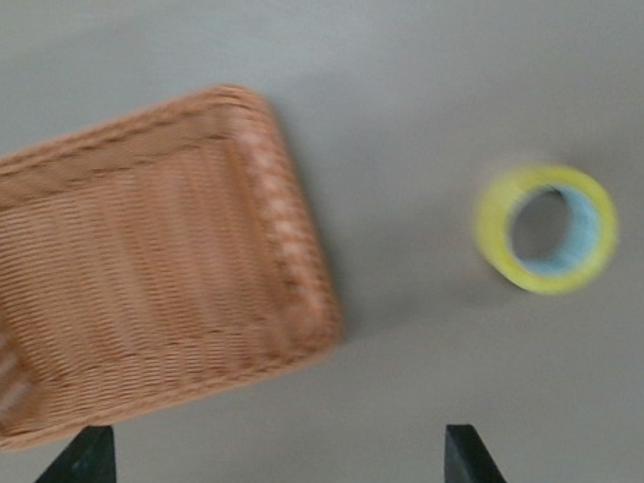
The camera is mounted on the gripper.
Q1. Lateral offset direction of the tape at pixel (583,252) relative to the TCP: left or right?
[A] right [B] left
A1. [A]

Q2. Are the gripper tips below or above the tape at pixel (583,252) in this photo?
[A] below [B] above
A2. [A]

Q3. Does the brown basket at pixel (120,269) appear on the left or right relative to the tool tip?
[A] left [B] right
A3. [A]

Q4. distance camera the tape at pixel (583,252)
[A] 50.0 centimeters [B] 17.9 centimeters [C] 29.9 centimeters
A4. [A]

